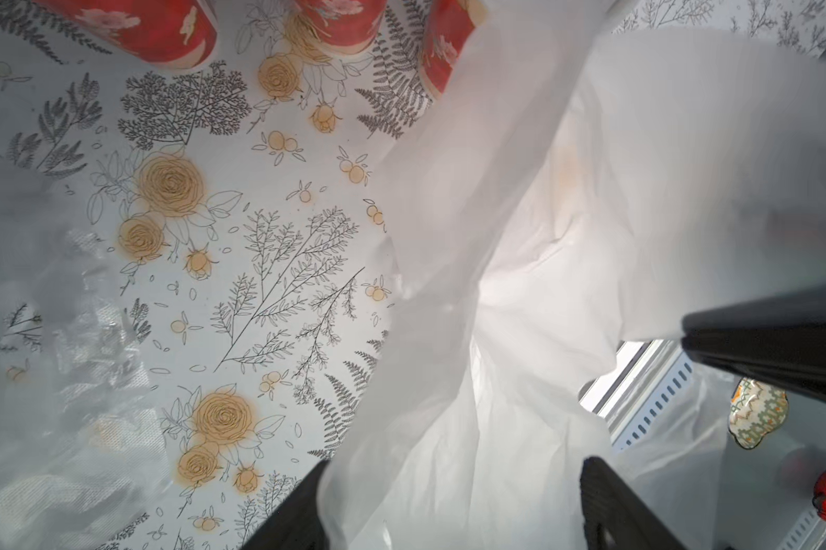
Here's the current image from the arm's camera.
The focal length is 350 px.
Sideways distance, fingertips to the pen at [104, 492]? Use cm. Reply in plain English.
I'd need a view that shows the pen, and this one doesn't.
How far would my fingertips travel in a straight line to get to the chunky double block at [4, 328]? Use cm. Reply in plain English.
I can't tell, because I don't see any chunky double block.
